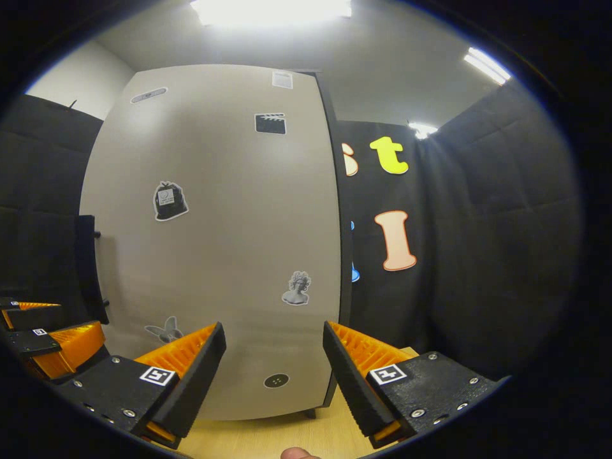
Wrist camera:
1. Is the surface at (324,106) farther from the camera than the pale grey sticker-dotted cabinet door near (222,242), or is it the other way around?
The surface at (324,106)
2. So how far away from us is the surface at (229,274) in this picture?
About 20.7 cm
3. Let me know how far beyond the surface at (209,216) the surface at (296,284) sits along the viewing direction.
About 3.8 cm
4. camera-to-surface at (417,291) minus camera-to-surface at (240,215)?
About 56.5 cm
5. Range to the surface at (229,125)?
About 22.6 cm
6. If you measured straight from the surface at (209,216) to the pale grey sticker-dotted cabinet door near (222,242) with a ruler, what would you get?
About 3.6 cm
